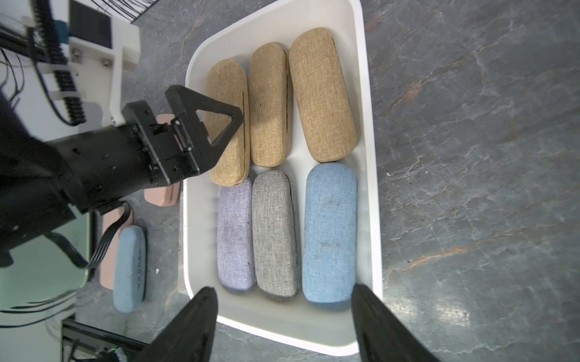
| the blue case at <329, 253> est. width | 58 mm |
